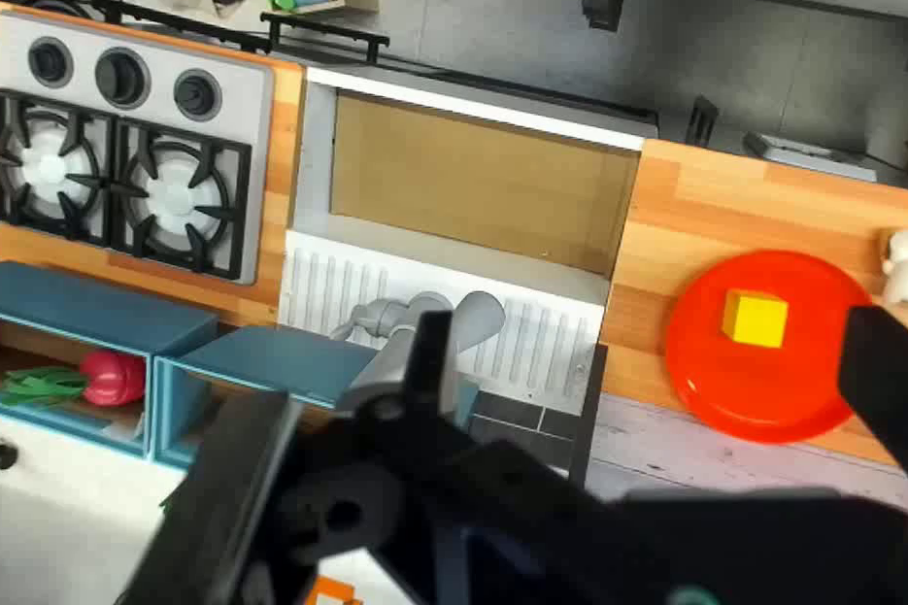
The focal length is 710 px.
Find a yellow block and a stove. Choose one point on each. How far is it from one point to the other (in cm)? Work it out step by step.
Yellow block: pixel (756, 318), depth ≈ 62.4 cm
Stove: pixel (132, 150), depth ≈ 72.1 cm
Gap across the image ≈ 62.2 cm
Depth gap = 72.1 - 62.4 = 9.7 cm
Total distance = √(gap across the image² + depth gap²) = √(62.2² + 9.7²) = 63.0 cm
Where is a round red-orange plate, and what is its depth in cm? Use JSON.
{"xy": [802, 390], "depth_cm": 65.8}
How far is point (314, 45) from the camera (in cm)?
120.3
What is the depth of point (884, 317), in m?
0.149
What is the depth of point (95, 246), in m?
0.753
